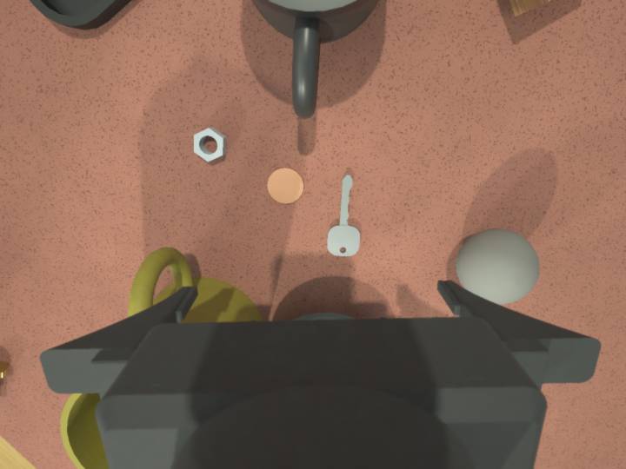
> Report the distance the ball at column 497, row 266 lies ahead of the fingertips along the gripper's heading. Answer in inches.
Close to 1.6 in.
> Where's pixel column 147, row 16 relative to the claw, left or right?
That's left.
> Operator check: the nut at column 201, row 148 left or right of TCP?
Easy: left.
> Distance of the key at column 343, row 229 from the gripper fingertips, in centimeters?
About 8.0 cm.
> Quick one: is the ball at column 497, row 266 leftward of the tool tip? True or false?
False.
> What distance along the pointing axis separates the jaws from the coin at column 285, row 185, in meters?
0.080 m along the approach axis.
